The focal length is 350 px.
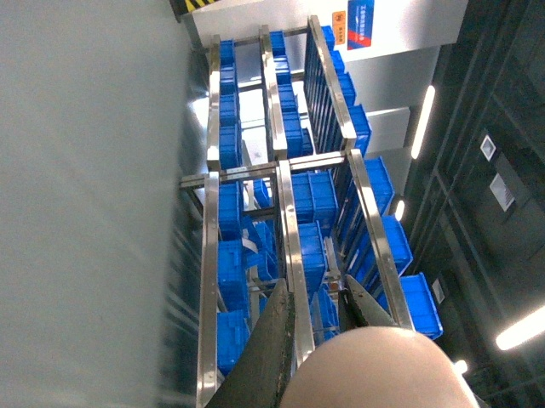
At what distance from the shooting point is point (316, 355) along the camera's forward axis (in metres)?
0.08

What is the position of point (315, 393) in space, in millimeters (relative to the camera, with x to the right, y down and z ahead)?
(8, 38, 72)

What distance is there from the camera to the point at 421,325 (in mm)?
1807

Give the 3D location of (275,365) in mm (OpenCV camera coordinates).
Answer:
(-1, 33, 75)

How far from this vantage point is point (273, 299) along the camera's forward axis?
0.289 ft

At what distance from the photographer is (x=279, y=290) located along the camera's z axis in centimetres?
9.0

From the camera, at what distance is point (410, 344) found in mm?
75

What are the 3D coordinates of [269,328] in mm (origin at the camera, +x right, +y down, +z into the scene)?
(-2, 28, 81)

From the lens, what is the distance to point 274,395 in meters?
0.07

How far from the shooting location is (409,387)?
0.07 meters

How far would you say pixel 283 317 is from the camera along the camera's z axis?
84mm

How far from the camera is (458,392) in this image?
0.07 meters
